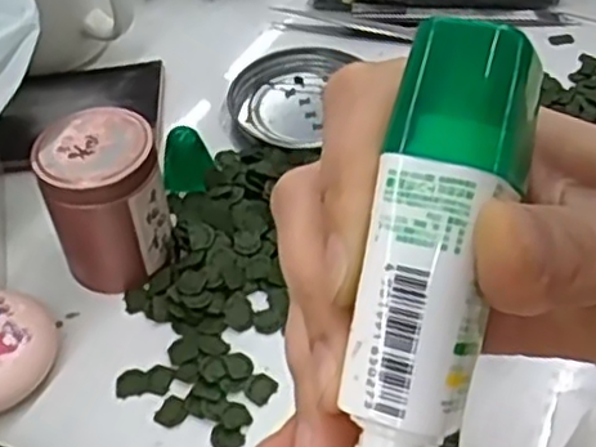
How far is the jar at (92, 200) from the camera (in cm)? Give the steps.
Edges: (77, 111), (139, 285)
Actual size ≈ 7.5 cm
Size in pixels = √((139 - 77)² + (285 - 111)²) = 185 px
Focal length ≈ 800 px
Distance = focal length · actual size / size in pixels = 800 · 7.5 / 185 = 32.4 cm
